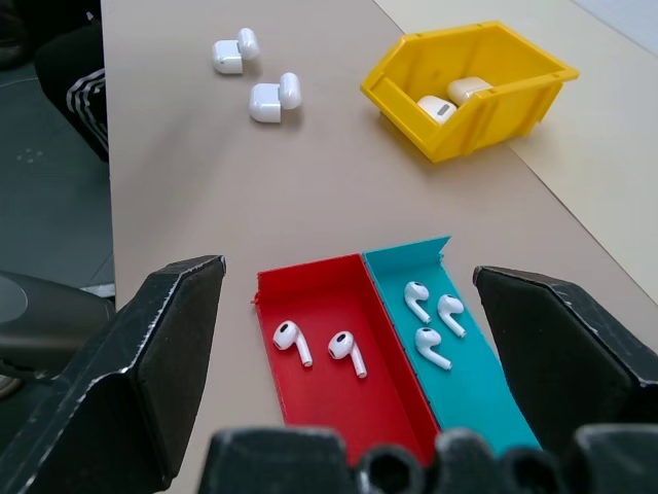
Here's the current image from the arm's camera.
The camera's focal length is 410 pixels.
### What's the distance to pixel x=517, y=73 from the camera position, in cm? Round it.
42 centimetres.

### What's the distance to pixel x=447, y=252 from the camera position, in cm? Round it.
33 centimetres.

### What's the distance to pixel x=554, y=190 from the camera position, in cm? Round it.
39 centimetres.

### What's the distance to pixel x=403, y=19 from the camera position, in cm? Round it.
60 centimetres.

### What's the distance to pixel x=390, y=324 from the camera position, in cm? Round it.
25 centimetres.

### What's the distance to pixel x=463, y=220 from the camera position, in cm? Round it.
35 centimetres.

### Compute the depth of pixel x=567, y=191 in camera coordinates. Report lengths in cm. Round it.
About 39 centimetres from the camera.

